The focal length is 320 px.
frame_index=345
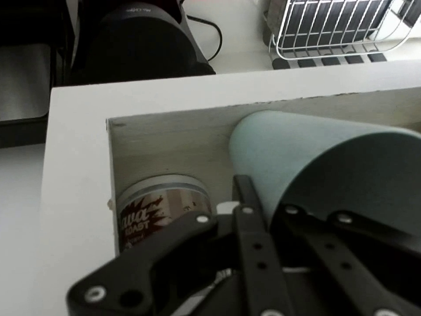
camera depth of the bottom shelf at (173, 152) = 26.4 centimetres
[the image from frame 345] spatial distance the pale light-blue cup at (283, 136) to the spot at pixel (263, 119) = 5.2 centimetres
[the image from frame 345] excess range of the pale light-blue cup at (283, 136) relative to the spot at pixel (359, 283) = 9.2 centimetres
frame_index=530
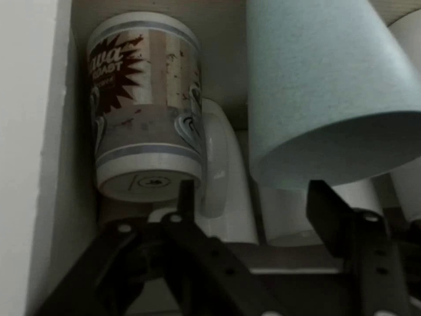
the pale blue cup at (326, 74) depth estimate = 12.9 centimetres
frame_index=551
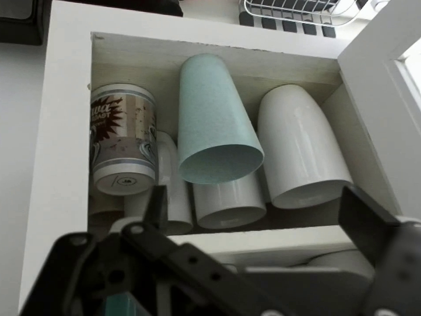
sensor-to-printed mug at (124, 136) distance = 35.8 centimetres
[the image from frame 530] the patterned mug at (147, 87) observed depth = 20.5 centimetres
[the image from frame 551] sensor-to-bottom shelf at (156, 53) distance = 35.1 centimetres
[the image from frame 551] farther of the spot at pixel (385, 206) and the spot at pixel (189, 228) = the spot at pixel (189, 228)
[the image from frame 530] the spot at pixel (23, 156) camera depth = 9.5 centimetres
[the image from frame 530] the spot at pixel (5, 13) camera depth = 11.2 centimetres
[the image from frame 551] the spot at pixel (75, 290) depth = 8.5 centimetres
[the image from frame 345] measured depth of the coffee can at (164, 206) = 26.6 centimetres
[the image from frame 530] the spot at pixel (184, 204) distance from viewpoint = 13.5 centimetres
